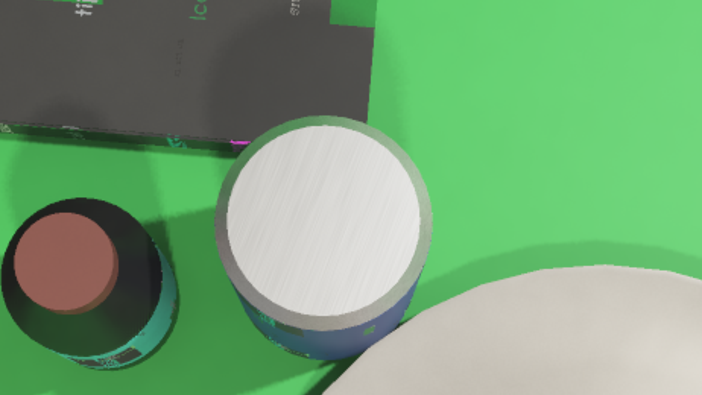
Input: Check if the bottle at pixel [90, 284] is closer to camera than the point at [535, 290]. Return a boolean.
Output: true
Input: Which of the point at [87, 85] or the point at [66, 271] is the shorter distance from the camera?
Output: Between the point at [66, 271] and the point at [87, 85], the nearer to the camera turns out to be the point at [66, 271].
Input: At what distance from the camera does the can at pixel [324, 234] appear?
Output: The can at pixel [324, 234] lies at roughly 20.7 in from the camera.
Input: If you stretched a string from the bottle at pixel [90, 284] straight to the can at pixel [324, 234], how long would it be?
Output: Between the bottle at pixel [90, 284] and the can at pixel [324, 234], the distance is 2.9 in.
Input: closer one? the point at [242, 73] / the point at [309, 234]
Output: When the point at [242, 73] and the point at [309, 234] are compared by distance to the camera, the closer is the point at [309, 234].
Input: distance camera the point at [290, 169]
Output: The estimated depth of the point at [290, 169] from the camera is 20.8 in.
